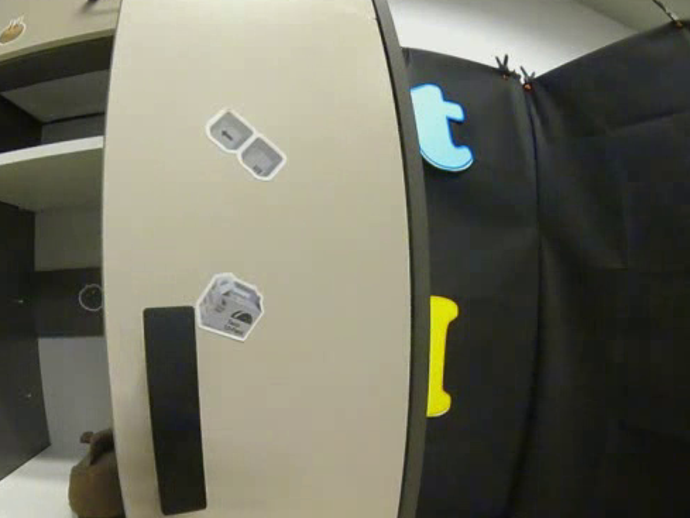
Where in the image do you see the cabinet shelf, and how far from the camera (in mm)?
(34, 506), 356 mm

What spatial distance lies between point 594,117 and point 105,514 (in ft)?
4.375

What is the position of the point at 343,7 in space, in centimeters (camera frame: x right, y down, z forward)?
(1.7, -31.1, 42.2)

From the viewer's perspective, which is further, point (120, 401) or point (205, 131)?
point (205, 131)

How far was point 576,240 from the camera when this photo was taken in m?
1.078

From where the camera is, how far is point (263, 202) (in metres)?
0.338

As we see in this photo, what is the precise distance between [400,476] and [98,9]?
25.48 inches

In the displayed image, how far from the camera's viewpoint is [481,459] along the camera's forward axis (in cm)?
109.6

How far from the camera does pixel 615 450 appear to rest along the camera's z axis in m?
0.848

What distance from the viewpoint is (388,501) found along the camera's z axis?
1.235ft

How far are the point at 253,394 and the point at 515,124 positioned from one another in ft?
4.030

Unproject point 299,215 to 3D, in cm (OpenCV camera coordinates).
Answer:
(-3.4, -3.9, 35.3)

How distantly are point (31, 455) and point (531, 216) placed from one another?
1309mm

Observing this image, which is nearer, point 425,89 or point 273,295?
point 273,295

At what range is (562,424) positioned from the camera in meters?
1.028

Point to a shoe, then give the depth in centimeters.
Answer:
[98,483], 34.3 centimeters

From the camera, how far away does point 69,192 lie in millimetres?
540

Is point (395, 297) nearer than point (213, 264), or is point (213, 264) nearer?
point (213, 264)

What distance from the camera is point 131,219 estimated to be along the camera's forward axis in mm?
283
